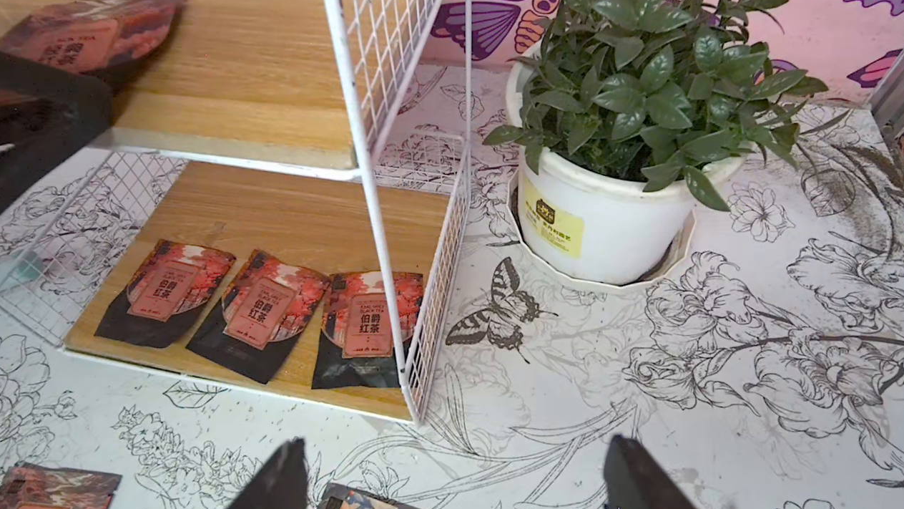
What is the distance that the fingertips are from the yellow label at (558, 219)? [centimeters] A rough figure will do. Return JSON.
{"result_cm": 27}
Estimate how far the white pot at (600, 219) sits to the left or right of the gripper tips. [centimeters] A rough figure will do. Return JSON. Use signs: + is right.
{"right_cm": 10}
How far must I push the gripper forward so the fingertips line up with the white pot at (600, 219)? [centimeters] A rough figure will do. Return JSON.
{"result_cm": 23}
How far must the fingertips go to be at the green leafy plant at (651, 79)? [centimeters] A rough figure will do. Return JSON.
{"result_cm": 22}
